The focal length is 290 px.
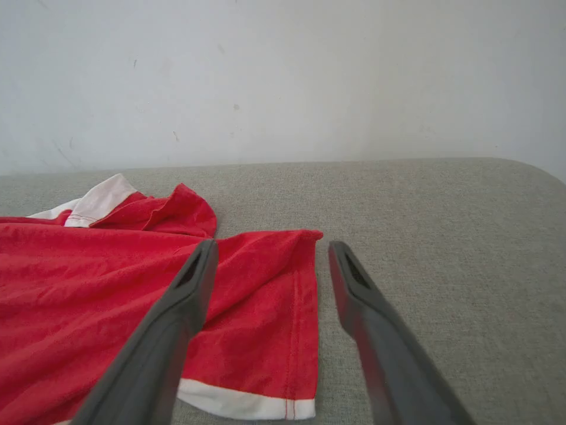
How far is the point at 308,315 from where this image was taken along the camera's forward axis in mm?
207

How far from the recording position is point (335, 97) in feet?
1.524

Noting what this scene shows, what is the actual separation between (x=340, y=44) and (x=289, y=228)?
0.297 meters

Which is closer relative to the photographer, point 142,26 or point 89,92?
point 142,26

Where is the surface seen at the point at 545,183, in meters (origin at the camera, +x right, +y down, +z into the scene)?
(0.307, -0.034, 0.341)

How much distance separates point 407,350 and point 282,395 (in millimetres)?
127

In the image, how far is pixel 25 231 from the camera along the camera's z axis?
26.1cm

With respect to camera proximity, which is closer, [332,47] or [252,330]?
[252,330]

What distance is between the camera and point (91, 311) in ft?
0.680

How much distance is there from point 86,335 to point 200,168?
27.4cm

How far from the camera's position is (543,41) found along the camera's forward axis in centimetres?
38.8

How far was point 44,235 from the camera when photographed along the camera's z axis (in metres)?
0.259

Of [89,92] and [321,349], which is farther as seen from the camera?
[89,92]

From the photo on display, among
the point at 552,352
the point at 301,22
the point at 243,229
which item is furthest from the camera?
the point at 301,22

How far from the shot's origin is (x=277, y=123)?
0.500 metres

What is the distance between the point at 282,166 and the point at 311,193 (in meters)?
0.090

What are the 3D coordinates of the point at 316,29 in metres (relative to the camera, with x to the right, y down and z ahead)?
(0.046, -0.256, 0.405)

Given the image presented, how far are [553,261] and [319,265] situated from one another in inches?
7.77

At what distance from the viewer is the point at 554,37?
1.259ft

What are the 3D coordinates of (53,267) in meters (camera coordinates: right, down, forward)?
(-0.195, 0.047, 0.238)

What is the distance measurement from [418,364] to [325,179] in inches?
12.18

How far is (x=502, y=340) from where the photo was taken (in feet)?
0.630

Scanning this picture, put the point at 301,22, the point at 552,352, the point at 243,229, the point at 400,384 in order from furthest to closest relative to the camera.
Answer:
the point at 301,22 → the point at 243,229 → the point at 552,352 → the point at 400,384
